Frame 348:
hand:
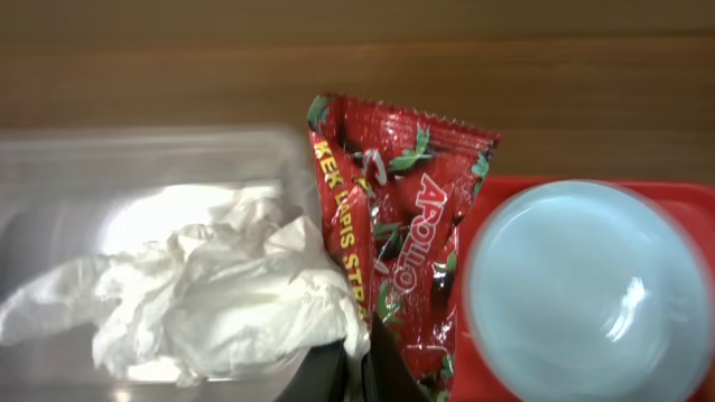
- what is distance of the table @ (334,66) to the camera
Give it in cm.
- 35.7 cm
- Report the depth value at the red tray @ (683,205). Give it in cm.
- 31.5 cm
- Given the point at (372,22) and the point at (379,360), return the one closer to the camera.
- the point at (379,360)
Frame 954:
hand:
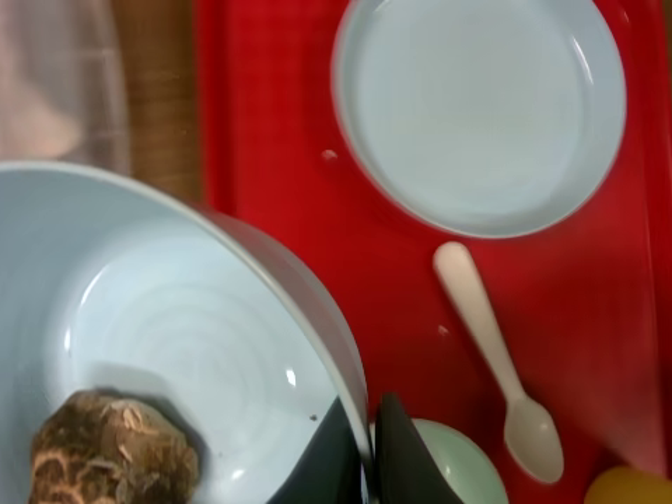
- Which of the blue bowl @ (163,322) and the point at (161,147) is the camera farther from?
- the point at (161,147)
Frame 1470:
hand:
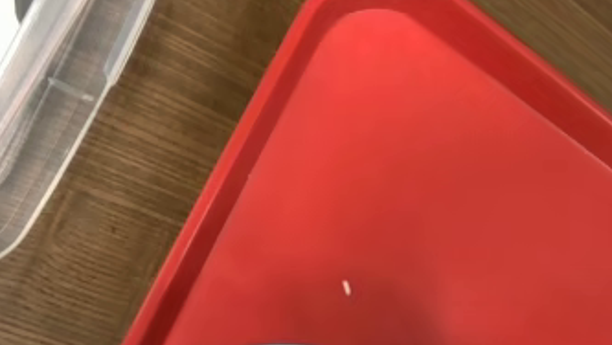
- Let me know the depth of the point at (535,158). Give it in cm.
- 28.3 cm
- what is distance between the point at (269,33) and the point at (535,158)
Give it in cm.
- 13.9 cm
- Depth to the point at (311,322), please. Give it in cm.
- 23.7 cm
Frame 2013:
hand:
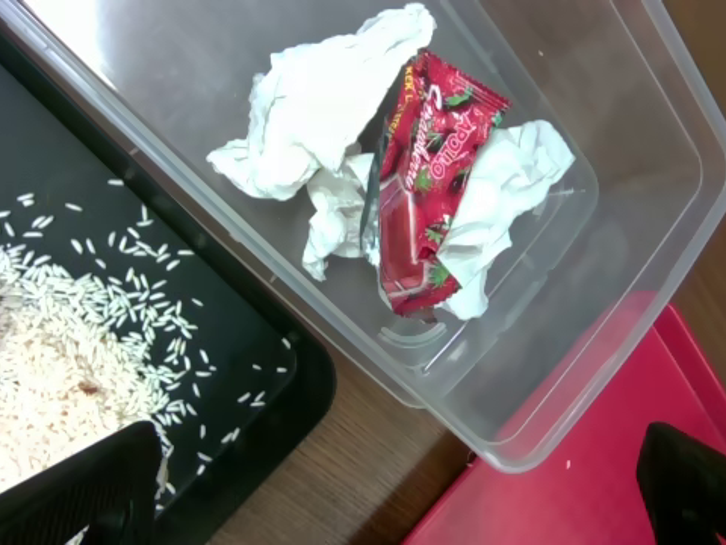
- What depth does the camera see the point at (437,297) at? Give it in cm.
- 21.3 cm
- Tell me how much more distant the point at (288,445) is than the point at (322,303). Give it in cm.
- 8.6 cm
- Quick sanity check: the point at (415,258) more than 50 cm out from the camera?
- no
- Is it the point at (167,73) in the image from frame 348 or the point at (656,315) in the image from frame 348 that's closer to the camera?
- the point at (656,315) in the image from frame 348
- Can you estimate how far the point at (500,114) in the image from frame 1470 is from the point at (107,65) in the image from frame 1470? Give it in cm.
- 17.2 cm
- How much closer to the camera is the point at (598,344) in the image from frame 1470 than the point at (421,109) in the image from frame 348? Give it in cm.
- 5.6 cm
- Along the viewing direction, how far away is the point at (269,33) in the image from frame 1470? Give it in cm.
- 24.5 cm
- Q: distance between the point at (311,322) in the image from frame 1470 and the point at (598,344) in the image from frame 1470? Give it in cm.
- 15.7 cm
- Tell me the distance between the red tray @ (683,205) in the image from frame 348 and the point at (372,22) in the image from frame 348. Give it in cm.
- 33.1 cm
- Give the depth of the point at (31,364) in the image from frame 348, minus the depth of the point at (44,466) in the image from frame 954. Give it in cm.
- 19.7 cm
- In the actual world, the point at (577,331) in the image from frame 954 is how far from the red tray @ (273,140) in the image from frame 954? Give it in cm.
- 22.9 cm
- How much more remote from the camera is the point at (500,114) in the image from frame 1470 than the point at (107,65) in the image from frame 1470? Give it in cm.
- 6.4 cm
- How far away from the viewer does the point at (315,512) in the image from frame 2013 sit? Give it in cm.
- 27.3 cm
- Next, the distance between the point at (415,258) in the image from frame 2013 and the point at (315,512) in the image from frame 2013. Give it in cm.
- 15.6 cm
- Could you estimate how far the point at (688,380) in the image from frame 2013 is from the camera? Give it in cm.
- 35.6 cm
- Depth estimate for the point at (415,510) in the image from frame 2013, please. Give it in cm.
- 29.3 cm
